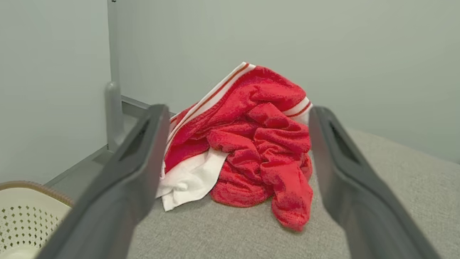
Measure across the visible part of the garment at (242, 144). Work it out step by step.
True span ≈ 15.2 cm
Opposite edges: (233, 205), (256, 65)
Span in pixels = √((256 - 233)² + (205 - 65)²) = 142 px
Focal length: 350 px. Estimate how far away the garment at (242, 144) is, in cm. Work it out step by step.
Distance from the camera = focal length × true span / span in pixels = 350 × 15.2 / 142 = 37.5 cm
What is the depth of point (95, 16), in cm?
69.8
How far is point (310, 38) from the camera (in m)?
0.808
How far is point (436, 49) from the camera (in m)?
0.712
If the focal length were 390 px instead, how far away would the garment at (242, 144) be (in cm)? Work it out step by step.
Distance from the camera = focal length × true span / span in pixels = 390 × 15.2 / 142 = 41.7 cm
